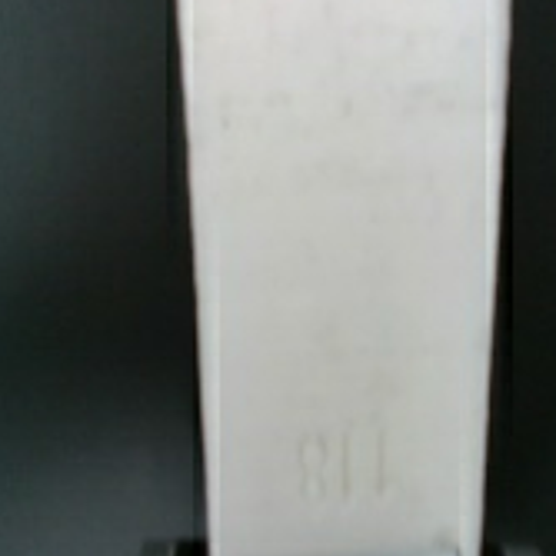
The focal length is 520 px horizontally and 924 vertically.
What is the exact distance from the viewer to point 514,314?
0.091m

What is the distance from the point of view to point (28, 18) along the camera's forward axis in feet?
0.290

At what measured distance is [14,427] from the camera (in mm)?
98

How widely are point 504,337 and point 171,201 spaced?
0.060 metres

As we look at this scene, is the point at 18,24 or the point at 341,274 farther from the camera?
the point at 18,24

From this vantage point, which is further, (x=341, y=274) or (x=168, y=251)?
(x=168, y=251)

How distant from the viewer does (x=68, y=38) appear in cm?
8.9

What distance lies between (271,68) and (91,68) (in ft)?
0.153

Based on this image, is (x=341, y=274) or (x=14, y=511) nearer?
(x=341, y=274)

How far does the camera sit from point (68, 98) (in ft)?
0.294

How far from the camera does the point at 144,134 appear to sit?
0.090 metres

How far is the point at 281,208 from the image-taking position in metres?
0.056

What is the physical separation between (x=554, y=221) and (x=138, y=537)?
0.081m

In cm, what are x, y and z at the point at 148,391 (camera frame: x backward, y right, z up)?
(-9.6, -2.3, -1.1)

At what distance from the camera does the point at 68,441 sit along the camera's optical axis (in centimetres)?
9.8

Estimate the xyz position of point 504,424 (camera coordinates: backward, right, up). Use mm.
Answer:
(-93, 41, -15)

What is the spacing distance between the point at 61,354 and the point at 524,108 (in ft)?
0.273

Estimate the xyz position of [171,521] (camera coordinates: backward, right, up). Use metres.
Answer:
(-0.099, -0.020, -0.025)

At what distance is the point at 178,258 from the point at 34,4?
32 mm

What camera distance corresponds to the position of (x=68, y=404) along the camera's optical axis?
0.317ft

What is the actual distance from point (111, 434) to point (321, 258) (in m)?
0.056
